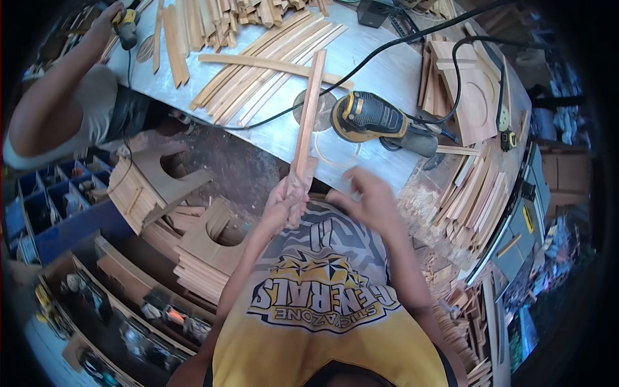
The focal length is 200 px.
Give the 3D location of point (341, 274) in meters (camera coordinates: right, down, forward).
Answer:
(0.060, 0.107, 0.282)

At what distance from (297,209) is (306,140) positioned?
147 mm

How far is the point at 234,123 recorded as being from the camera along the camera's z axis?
0.440 meters

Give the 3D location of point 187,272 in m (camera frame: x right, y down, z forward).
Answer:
(-0.614, 0.373, 0.904)

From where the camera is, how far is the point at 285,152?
18.43 inches

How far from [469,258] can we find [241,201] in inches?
54.76

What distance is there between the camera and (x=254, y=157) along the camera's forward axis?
4.198 ft

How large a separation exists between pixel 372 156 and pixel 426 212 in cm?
25.2

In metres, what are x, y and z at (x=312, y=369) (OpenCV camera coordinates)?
(0.011, 0.166, 0.147)

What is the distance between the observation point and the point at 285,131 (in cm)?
45.5

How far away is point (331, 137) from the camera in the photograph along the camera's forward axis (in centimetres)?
46.2

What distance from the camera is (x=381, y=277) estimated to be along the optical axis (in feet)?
1.281

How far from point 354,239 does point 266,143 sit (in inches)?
12.01

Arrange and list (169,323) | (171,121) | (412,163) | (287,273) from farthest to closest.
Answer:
(171,121), (169,323), (412,163), (287,273)

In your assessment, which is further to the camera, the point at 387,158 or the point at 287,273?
the point at 387,158

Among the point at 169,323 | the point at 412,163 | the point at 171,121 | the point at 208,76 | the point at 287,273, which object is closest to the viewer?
the point at 287,273

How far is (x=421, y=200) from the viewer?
1.667ft

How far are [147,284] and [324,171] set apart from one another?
1024 mm

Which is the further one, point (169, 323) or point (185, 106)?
point (169, 323)

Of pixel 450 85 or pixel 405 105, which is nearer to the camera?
pixel 450 85

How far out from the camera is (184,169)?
127.8cm

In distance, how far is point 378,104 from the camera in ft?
1.016

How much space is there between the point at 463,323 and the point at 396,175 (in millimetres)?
2090
